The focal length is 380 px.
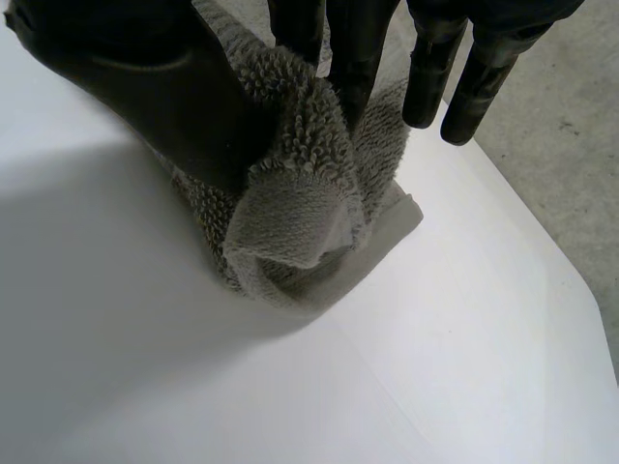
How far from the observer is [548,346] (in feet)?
1.002

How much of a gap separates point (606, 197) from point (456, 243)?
0.415m

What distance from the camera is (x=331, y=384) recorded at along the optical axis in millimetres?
134

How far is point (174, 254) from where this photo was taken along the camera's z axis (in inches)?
4.78

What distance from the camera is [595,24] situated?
0.494m

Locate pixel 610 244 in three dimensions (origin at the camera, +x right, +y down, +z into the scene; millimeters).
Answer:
(449, 22, 556)

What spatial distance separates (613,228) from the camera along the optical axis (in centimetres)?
54.9

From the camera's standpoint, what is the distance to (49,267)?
9.8cm

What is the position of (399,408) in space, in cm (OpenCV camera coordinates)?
(3.7, 7.1, 15.0)

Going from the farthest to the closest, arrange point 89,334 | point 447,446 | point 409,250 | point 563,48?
1. point 563,48
2. point 409,250
3. point 447,446
4. point 89,334

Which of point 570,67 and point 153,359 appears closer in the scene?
point 153,359

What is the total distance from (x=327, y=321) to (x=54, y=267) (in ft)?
0.305

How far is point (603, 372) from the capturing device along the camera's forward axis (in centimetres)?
38.8

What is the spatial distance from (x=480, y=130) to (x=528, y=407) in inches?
18.83

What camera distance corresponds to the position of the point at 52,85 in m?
0.128

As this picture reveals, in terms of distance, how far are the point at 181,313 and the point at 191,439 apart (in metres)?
0.034

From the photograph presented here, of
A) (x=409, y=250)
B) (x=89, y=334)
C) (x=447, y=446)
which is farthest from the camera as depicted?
(x=409, y=250)

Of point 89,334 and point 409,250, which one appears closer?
point 89,334

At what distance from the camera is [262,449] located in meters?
0.105

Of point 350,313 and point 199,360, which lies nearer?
point 199,360

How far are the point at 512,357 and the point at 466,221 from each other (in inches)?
4.80

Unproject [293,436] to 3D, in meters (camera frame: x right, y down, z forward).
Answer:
(-0.004, 0.062, 0.113)

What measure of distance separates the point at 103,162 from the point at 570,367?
374 mm
